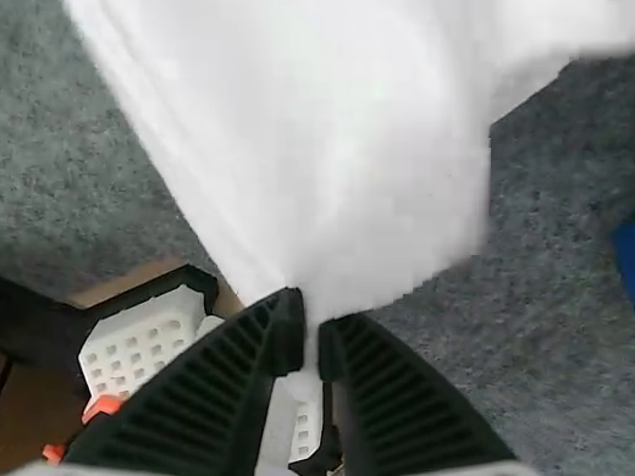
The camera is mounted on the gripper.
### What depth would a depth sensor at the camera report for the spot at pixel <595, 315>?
~20.9 centimetres

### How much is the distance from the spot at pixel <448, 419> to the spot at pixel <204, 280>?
~14.8 centimetres

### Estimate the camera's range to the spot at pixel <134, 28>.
~16.4 centimetres

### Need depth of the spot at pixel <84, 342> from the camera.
~23.4 centimetres

